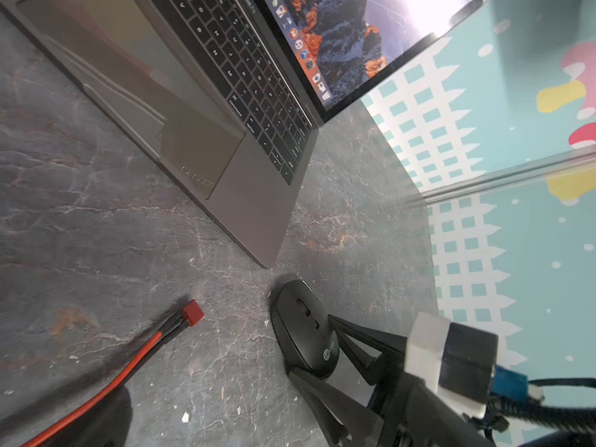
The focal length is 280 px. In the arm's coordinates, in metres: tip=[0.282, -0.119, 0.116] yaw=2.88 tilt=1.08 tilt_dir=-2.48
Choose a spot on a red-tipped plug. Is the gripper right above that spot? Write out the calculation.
Red-tipped plug: pixel (192, 312)
Going straight down, the gripper lands at: (134, 378)
Error right in the picture ≈ 0.030 m
Error up in the picture ≈ 0.036 m
Picture right, in the arm's axes = (cos(yaw), sin(yaw)) = (cos(2.88), sin(2.88)) = (-0.966, 0.259)
Picture up, in the arm's axes = (-sin(yaw), cos(yaw)) = (-0.259, -0.966)
Move = error right × picture right + error up × picture up = 0.030 × (-0.966, 0.259) + 0.036 × (-0.259, -0.966) = (-0.038, -0.027) m
Target = tip + move = (0.282, -0.119) + (-0.038, -0.027) = (0.244, -0.146) m
Distance to move = √((-0.038)² + (-0.027)²) = 0.047 m
Lined up (within 0.02 m)? 0.047 ≥ 0.02, so no
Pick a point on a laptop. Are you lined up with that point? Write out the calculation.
Laptop: pixel (219, 80)
Going straight down, the gripper lands at: (134, 378)
Error right in the picture ≈ 0.041 m
Error up in the picture ≈ 0.226 m
Picture right, in the arm's axes = (cos(yaw), sin(yaw)) = (cos(2.88), sin(2.88)) = (-0.966, 0.259)
Picture up, in the arm's axes = (-sin(yaw), cos(yaw)) = (-0.259, -0.966)
Move = error right × picture right + error up × picture up = 0.041 × (-0.966, 0.259) + 0.226 × (-0.259, -0.966) = (-0.098, -0.208) m
Target = tip + move = (0.282, -0.119) + (-0.098, -0.208) = (0.184, -0.327) m
Distance to move = √((-0.098)² + (-0.208)²) = 0.230 m
Lined up (within 0.02 m)? 0.230 ≥ 0.02, so no
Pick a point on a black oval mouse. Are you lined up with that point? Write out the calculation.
Black oval mouse: pixel (306, 337)
Going straight down, the gripper lands at: (134, 378)
Error right in the picture ≈ 0.142 m
Error up in the picture ≈ 0.022 m
Picture right, in the arm's axes = (cos(yaw), sin(yaw)) = (cos(2.88), sin(2.88)) = (-0.966, 0.259)
Picture up, in the arm's axes = (-sin(yaw), cos(yaw)) = (-0.259, -0.966)
Move = error right × picture right + error up × picture up = 0.142 × (-0.966, 0.259) + 0.022 × (-0.259, -0.966) = (-0.143, 0.016) m
Target = tip + move = (0.282, -0.119) + (-0.143, 0.016) = (0.139, -0.103) m
Distance to move = √((-0.143)² + 0.016²) = 0.144 m
Lined up (within 0.02 m)? 0.144 ≥ 0.02, so no
